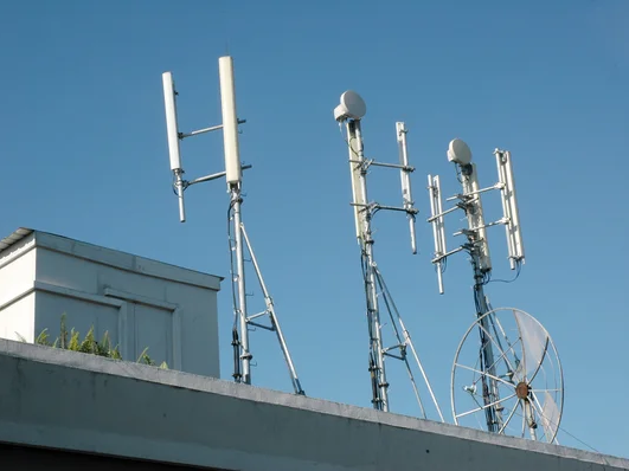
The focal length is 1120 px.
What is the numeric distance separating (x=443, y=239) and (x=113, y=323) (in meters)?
7.06

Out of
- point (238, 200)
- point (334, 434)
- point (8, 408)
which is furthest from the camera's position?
point (238, 200)

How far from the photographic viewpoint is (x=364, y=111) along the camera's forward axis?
21.5 meters

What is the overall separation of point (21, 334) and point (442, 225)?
28.7 ft

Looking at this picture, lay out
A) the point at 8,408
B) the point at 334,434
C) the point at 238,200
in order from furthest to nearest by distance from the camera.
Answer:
the point at 238,200, the point at 334,434, the point at 8,408

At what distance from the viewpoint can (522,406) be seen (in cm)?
1470

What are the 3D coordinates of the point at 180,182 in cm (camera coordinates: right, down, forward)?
(-218, -86, 1813)

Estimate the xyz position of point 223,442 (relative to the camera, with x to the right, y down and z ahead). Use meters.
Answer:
(-0.69, 1.57, 8.48)

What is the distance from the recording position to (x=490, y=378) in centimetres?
1599

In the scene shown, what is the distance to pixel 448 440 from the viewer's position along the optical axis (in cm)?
1022

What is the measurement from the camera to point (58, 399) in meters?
7.62

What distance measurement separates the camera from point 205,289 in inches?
794

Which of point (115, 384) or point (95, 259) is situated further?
point (95, 259)

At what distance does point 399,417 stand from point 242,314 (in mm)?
7050

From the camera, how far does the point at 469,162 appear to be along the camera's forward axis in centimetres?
2271

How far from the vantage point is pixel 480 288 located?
69.6 ft

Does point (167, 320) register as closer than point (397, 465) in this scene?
No

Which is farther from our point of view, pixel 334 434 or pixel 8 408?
pixel 334 434

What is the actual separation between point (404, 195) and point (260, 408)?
13.0 metres

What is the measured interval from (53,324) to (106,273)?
159 cm

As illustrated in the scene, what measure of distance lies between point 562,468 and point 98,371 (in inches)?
217

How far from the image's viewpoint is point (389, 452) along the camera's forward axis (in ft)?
31.9

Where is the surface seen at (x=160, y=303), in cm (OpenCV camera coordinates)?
(-266, 118, 1925)
